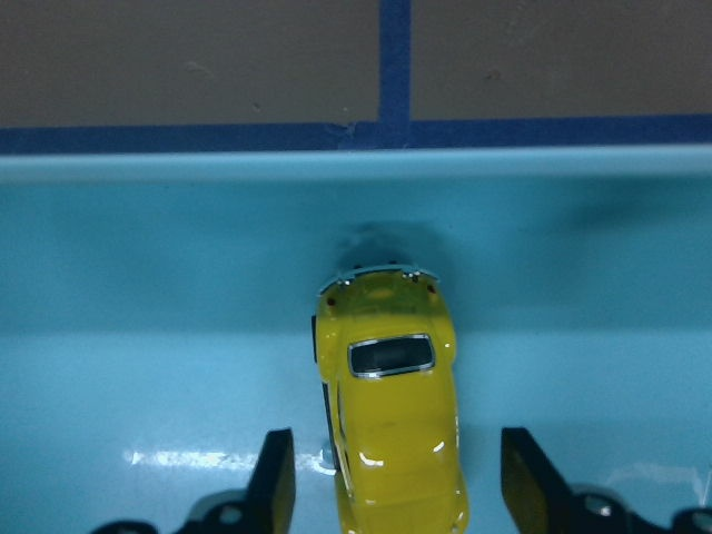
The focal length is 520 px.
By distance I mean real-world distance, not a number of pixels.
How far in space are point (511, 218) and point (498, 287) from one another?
0.025 metres

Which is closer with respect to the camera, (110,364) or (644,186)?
(644,186)

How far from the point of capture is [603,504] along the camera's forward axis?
0.115 meters

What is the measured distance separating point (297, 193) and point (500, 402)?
0.110 meters

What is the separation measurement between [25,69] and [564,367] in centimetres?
21.7

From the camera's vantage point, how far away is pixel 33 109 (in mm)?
176

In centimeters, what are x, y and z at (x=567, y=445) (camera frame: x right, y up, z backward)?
(8.2, -7.0, -20.3)

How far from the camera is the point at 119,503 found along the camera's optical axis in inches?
8.48

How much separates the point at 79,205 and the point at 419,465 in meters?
0.145

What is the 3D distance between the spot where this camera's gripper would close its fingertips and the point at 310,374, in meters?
0.050

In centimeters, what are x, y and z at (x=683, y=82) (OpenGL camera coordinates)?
(10.6, 6.0, -16.8)

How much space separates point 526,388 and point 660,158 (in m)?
0.094

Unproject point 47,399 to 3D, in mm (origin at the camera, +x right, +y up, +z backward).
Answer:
(-122, -52, -203)

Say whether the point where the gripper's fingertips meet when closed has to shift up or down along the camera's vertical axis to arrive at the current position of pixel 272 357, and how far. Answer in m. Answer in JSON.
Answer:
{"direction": "up", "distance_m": 0.023}

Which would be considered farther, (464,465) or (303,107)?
(464,465)

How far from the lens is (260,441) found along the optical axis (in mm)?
206

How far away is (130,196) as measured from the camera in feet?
0.589

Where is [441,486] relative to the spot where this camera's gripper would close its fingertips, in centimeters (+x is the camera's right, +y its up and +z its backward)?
(1.4, -1.2, -0.4)

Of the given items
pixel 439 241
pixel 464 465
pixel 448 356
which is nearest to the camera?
pixel 448 356

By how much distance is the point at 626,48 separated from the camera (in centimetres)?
16.6

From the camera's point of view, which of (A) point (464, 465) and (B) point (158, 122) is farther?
(A) point (464, 465)

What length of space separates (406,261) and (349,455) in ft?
0.220

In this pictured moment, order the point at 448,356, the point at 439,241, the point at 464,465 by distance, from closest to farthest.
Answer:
the point at 448,356
the point at 439,241
the point at 464,465

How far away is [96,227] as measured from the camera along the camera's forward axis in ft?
0.597

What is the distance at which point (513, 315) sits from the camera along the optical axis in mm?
188

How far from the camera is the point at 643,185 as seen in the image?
17.4 cm

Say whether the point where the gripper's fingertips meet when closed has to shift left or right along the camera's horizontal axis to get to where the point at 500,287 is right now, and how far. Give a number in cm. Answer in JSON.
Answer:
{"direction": "right", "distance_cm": 3.9}
